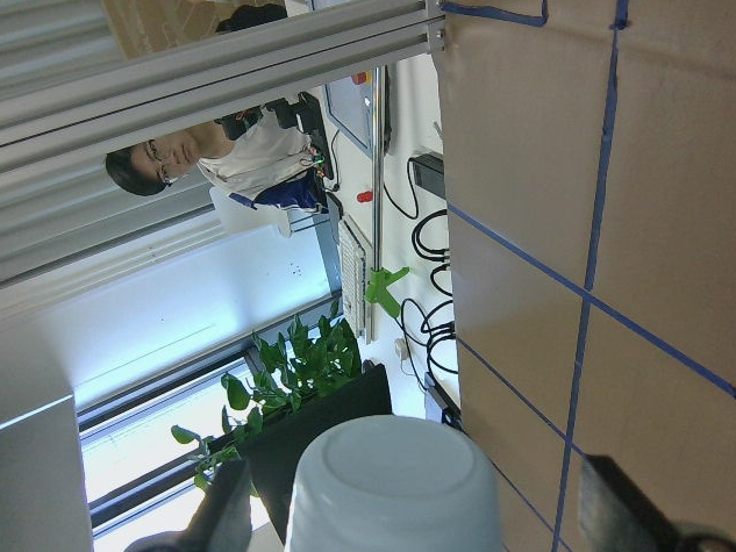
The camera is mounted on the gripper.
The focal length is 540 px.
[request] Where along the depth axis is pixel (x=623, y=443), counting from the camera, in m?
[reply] 0.580 metres
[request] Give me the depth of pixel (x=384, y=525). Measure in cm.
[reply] 13.5 centimetres
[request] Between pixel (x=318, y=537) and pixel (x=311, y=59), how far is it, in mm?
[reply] 444 millimetres
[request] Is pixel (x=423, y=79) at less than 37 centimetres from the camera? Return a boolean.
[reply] false
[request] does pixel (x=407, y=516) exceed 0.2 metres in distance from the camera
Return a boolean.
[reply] false
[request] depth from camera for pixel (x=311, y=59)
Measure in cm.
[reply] 49.6 centimetres
